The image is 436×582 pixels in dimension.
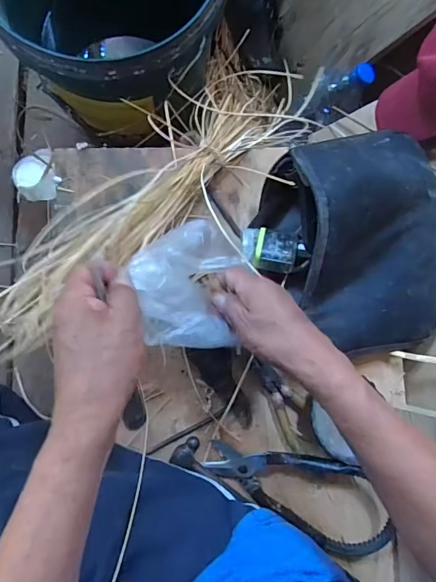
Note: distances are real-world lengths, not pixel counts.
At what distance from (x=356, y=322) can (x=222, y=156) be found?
0.227 meters

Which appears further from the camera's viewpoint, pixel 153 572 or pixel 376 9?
pixel 376 9

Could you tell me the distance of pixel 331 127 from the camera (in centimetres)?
63.6

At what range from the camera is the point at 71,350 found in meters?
0.273

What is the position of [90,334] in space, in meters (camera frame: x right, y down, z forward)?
(-0.086, 0.029, 0.276)

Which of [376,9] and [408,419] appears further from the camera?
[376,9]

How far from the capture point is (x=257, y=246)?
42.7cm

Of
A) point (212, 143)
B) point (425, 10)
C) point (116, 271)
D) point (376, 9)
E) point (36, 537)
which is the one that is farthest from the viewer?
point (376, 9)

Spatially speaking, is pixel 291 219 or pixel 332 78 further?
pixel 332 78

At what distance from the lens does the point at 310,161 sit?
37.6cm

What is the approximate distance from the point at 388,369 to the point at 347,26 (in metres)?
0.557

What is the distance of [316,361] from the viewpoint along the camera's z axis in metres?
0.310

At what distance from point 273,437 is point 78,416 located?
0.275 m

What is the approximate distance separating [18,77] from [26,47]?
340 millimetres

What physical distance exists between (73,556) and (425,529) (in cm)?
23.4

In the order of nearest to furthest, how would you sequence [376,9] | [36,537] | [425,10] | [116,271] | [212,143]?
[36,537]
[116,271]
[212,143]
[425,10]
[376,9]

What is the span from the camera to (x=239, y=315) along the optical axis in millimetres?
348

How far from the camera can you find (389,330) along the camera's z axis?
1.441 ft

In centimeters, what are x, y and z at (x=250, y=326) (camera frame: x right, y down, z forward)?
(2.7, 3.0, 33.8)

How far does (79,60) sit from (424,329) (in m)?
0.506

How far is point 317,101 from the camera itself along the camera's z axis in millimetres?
649

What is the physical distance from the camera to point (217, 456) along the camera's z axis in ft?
1.517

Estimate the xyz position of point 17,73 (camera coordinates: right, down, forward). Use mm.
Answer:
(-370, -400, 740)
